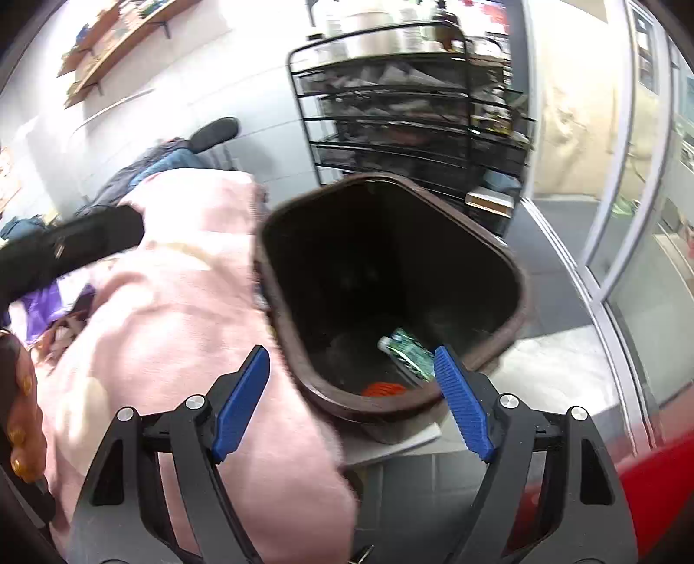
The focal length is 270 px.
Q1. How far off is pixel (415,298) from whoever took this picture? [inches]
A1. Estimated at 16.7 inches.

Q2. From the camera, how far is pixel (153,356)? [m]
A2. Pixel (153,356) sits about 0.124 metres away.

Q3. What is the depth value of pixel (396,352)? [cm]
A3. About 44.9 centimetres.

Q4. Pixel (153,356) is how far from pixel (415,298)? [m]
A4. Around 0.375 metres, point to point.

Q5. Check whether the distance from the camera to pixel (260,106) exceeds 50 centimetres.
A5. yes

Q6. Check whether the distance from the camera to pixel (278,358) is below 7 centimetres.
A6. no

